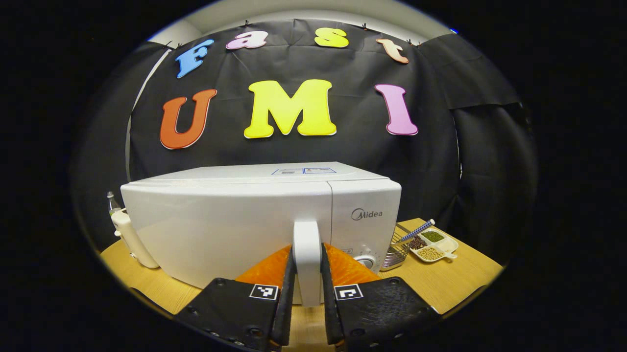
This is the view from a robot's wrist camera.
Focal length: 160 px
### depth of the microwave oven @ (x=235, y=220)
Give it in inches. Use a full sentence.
The microwave oven @ (x=235, y=220) lies at roughly 4.9 in from the camera.

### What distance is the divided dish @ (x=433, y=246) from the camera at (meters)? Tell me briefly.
The divided dish @ (x=433, y=246) sits 0.273 m from the camera.

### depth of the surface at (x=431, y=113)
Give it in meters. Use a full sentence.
The camera sees the surface at (x=431, y=113) at a depth of 0.528 m.

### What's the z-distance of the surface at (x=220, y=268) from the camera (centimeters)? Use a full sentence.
In this image, the depth of the surface at (x=220, y=268) is roughly 13.3 cm.

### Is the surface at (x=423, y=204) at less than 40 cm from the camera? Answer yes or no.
No.

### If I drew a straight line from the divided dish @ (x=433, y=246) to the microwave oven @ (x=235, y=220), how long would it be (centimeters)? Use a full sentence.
The actual distance between the divided dish @ (x=433, y=246) and the microwave oven @ (x=235, y=220) is close to 43.8 cm.

